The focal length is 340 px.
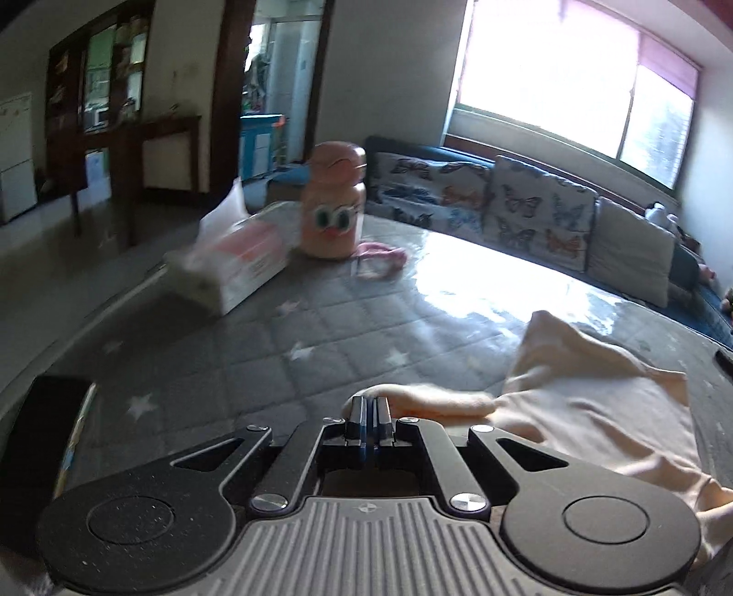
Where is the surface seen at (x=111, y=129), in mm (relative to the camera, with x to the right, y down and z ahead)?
(-1908, -1415, 1649)

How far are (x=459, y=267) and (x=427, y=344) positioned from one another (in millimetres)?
215

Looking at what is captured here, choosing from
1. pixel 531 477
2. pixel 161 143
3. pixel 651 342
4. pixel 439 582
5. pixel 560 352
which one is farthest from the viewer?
pixel 161 143

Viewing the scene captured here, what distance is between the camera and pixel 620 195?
201.3cm

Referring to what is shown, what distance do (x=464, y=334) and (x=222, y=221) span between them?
285 millimetres

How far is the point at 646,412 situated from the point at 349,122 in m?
2.08

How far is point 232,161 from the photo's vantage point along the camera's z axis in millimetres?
2363

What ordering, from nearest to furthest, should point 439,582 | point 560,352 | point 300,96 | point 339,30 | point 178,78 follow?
point 439,582
point 560,352
point 339,30
point 178,78
point 300,96

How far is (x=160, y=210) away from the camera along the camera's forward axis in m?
2.42

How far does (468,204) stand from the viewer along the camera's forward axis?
1.65 meters

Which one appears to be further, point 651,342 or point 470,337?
point 651,342

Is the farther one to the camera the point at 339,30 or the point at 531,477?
the point at 339,30

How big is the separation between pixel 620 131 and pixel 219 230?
3.08 meters

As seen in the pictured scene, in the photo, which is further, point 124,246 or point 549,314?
point 124,246

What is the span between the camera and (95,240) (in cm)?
191.0

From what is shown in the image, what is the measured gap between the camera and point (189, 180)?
231.7 centimetres

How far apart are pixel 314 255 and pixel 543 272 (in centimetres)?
40.7

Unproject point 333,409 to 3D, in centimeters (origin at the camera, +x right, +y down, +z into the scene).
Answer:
(-2.8, 6.6, 25.3)

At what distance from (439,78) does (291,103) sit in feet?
8.55

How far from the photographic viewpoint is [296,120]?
349.5 cm

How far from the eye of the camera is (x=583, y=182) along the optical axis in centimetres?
194.3

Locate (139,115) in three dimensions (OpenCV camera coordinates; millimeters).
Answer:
(-1998, -1781, 2016)

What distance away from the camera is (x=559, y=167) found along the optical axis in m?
2.10
